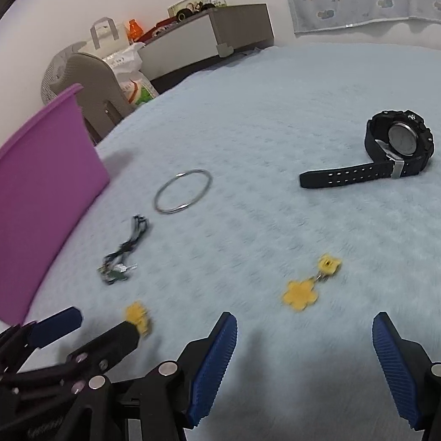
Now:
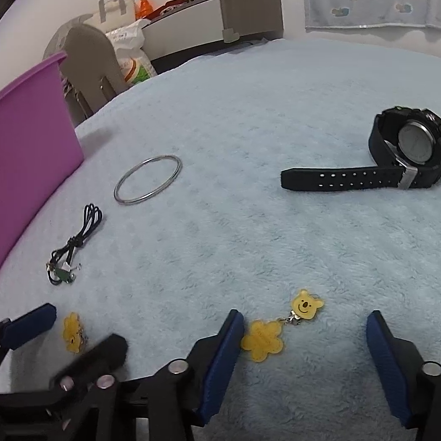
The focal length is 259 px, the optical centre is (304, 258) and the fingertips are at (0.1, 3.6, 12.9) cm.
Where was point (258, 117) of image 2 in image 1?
[271, 129]
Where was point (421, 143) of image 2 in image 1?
[406, 139]
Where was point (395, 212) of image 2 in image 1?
[390, 196]
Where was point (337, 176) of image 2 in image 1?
[342, 174]
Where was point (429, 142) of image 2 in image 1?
[413, 137]
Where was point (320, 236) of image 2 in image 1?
[335, 219]
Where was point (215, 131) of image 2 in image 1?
[235, 145]
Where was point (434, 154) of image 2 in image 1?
[418, 147]
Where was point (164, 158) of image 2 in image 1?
[194, 172]
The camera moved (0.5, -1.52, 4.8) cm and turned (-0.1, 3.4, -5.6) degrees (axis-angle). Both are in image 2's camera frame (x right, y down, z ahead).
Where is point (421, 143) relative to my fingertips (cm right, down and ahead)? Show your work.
In image 1: (406, 139)
Lens distortion: too large to triangulate
Estimated depth ≈ 17.4 cm
Right of the camera ≈ 9.1 cm
Down from the camera ≈ -9.0 cm
From the fingertips = (right, down, depth) − fingertips = (9.1, -9.0, 17.4) − (0.1, 3.6, 12.9) = (9.0, -12.6, 4.5) cm
Would the fingertips close on that exact spot? no
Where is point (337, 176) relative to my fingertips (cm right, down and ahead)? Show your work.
In image 1: (342, 174)
Lens distortion: small
With the camera's turn undone = (342, 174) rotated by (0.1, -3.4, 5.6) degrees = (334, 177)
Disparity in x = 334 − 337 = -3 px, too small to triangulate
Estimated depth ≈ 15.9 cm
Right of the camera ≈ 2.1 cm
Down from the camera ≈ -5.3 cm
From the fingertips = (right, down, depth) − fingertips = (2.1, -5.3, 15.9) − (0.1, 3.6, 12.9) = (2.0, -8.9, 3.0) cm
Would the fingertips close on that exact spot? no
